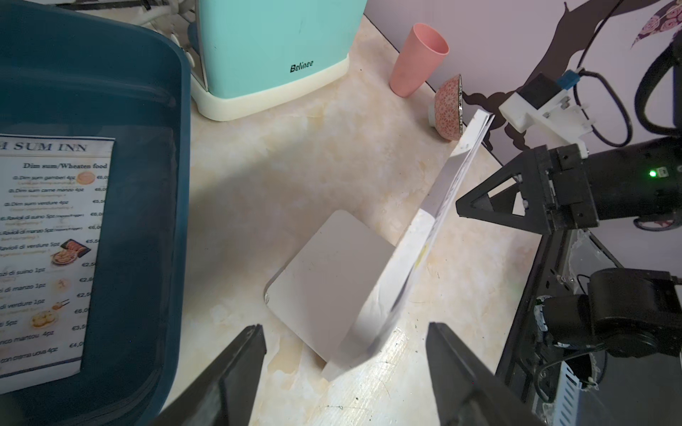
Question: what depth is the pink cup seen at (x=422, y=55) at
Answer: 42.4 cm

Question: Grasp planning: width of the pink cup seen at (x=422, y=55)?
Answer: 6.9 cm

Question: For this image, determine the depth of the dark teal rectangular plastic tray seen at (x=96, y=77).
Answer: 25.1 cm

